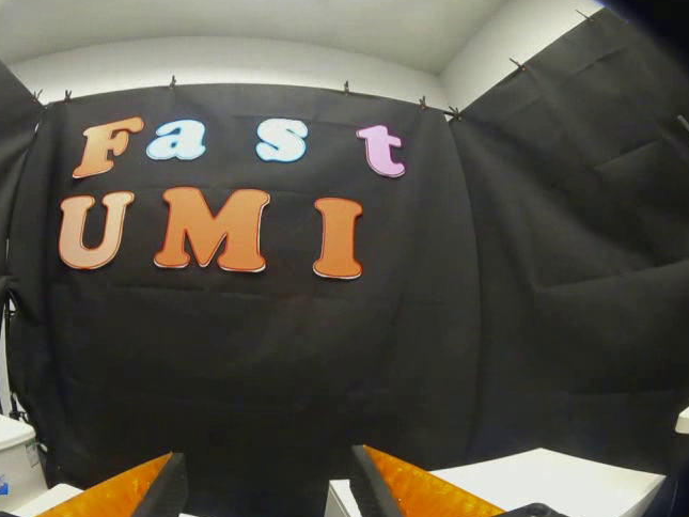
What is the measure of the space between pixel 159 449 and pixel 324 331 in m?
0.815

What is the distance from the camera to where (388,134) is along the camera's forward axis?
4.704 ft

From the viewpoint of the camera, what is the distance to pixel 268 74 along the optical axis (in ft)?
5.084

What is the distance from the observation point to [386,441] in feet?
3.655

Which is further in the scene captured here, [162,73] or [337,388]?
[162,73]

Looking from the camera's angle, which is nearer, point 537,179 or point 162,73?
point 537,179

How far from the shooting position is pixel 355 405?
3.713ft

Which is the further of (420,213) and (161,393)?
(420,213)

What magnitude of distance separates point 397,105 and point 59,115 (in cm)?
165.5

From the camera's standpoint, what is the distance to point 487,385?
1.194 m

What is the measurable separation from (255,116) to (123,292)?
0.976 meters

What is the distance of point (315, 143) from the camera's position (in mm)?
1357

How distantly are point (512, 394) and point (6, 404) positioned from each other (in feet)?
7.019

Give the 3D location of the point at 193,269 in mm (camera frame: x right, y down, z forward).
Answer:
(-526, 34, 1154)

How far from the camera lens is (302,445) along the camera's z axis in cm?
106.8

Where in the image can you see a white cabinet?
[538, 488]

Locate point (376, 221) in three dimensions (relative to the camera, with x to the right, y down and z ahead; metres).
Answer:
(0.123, -0.160, 1.309)

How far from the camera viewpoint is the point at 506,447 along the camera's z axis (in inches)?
40.32
